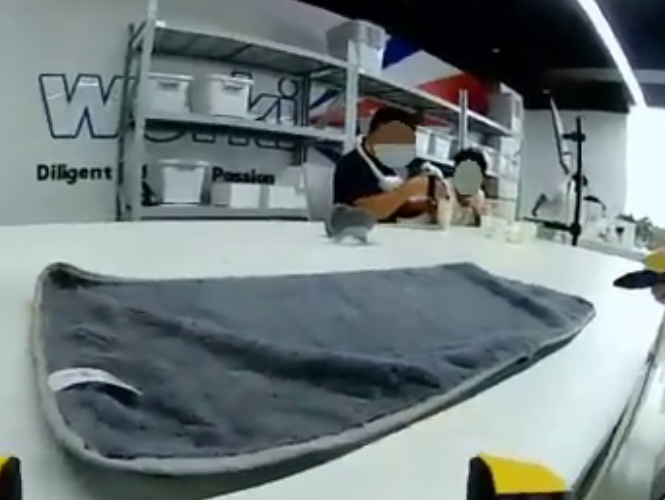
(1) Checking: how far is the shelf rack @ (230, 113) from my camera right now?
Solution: The shelf rack @ (230, 113) sits 7 feet from the camera.
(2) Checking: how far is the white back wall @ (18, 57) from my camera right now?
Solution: The white back wall @ (18, 57) sits 6 feet from the camera.
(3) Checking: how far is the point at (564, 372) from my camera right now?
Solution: The point at (564, 372) sits 1 foot from the camera.
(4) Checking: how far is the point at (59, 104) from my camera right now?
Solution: The point at (59, 104) sits 7 feet from the camera.
